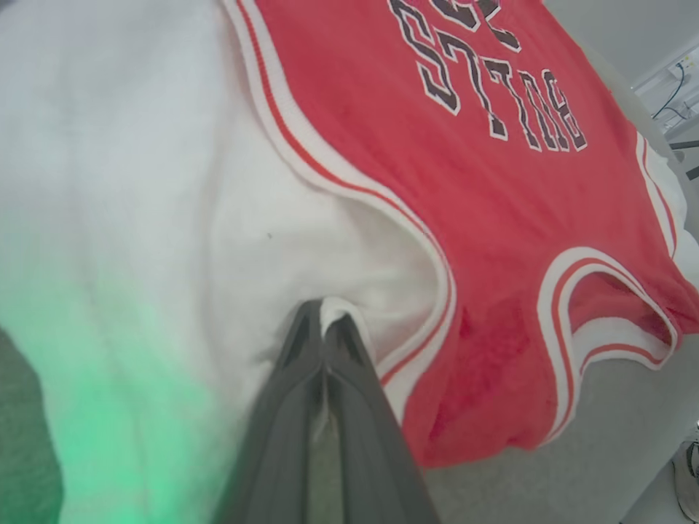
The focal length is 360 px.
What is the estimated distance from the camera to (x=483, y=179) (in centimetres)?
15.3

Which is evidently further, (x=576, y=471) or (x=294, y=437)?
(x=576, y=471)

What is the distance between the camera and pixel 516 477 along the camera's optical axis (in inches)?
5.21

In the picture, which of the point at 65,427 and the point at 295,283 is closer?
the point at 65,427

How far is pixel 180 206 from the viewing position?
82mm

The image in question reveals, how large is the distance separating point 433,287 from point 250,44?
0.092 m

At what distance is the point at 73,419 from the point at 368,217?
8.6cm

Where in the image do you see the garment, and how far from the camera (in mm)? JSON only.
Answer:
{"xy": [483, 182], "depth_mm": 153}

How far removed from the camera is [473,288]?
128mm

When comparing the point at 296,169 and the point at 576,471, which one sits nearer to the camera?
the point at 296,169

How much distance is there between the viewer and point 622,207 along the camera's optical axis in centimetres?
22.6

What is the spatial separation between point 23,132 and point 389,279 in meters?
0.096

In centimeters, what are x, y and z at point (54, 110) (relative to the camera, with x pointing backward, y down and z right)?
(-7.3, -3.4, -6.6)

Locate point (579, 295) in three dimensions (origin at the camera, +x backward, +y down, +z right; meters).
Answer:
(-0.166, 0.015, 0.103)

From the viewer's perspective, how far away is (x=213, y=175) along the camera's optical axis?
0.090m

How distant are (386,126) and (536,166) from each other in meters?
0.102

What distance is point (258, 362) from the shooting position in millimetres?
83

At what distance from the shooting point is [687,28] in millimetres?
952
